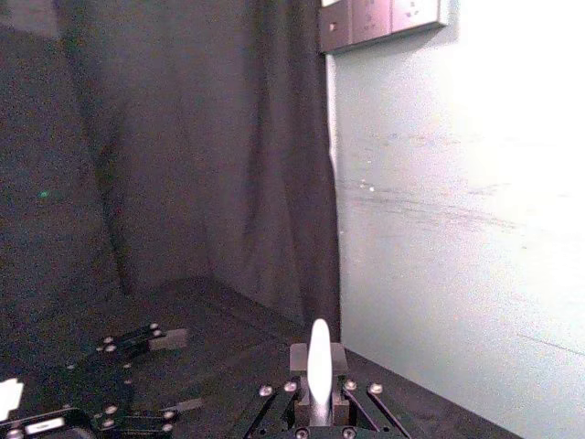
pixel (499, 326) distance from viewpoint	65.2 centimetres.
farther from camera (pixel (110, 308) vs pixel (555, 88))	Pixel (110, 308).
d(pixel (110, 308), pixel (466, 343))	70.0 centimetres.
